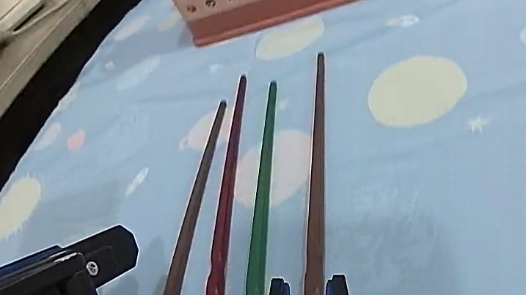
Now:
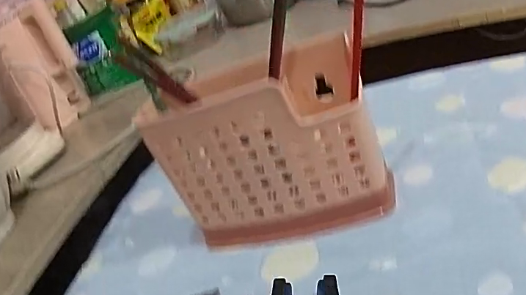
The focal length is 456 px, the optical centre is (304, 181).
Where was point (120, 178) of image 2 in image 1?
[103, 14]
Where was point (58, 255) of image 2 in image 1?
[33, 91]
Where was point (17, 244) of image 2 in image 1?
out of view
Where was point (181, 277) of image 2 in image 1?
[164, 77]
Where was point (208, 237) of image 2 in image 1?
[196, 32]
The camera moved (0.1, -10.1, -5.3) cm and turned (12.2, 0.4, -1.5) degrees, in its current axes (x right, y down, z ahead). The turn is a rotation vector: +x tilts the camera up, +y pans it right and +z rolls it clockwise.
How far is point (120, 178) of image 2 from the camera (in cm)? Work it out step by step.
In image 1: (103, 14)
Lens distortion: too large to triangulate
Depth by eye ~ 61.7 cm
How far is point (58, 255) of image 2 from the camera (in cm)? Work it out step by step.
In image 1: (33, 91)
Lens distortion: too large to triangulate
Depth by eye ~ 47.8 cm
